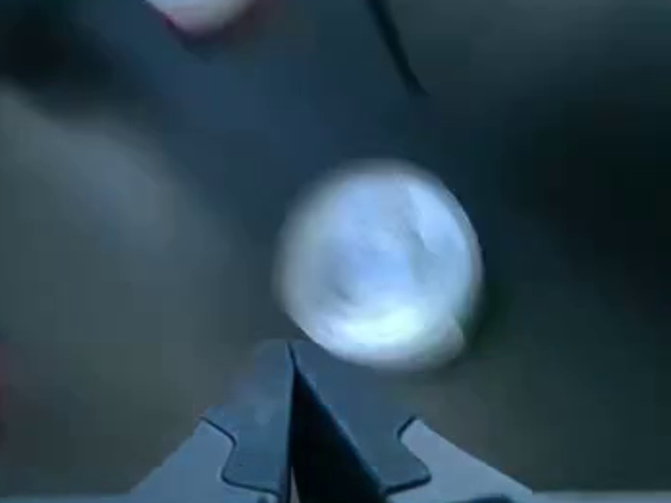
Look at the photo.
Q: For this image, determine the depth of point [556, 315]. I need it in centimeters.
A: approx. 29cm
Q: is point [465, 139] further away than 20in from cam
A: no
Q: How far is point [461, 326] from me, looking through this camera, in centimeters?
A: approx. 28cm
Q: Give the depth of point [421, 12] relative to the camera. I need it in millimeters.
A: approx. 368mm
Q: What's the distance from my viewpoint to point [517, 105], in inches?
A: approx. 13in
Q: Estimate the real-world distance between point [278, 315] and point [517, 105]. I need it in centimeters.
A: approx. 16cm
